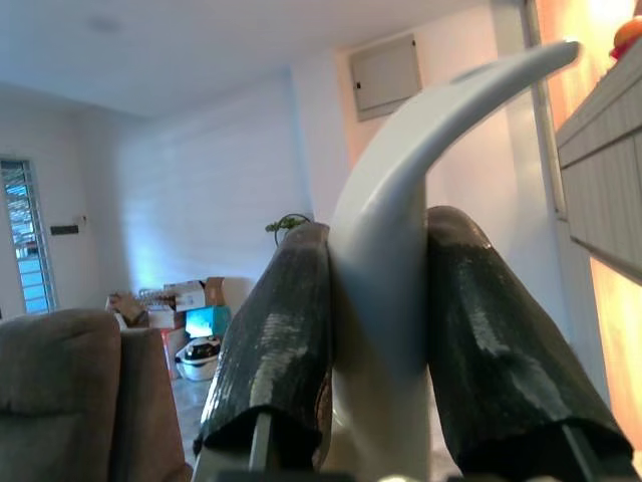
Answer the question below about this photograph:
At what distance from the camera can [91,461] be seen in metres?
0.89

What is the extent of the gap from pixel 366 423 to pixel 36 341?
108.0cm

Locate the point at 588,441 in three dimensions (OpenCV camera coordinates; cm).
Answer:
(5.3, 4.1, 8.0)

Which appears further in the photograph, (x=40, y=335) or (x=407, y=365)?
(x=40, y=335)

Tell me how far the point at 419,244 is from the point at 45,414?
3.588ft

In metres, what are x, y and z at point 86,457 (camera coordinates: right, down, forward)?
(-0.507, 0.481, 0.880)

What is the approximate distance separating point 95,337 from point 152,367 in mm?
160

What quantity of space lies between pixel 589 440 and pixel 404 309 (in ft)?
0.15

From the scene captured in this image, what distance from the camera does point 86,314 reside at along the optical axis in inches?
37.89

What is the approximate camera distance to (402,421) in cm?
8.4

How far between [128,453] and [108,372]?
0.19 m

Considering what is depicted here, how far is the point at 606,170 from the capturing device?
1104mm

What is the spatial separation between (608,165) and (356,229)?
1.27 meters

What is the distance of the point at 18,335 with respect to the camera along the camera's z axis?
938 millimetres

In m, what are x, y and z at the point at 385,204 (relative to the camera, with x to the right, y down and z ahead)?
(0.012, -0.006, 0.071)

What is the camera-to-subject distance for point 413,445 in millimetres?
87

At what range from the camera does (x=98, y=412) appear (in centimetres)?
90.7

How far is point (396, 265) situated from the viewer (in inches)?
2.91

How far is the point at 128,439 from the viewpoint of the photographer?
0.95 m
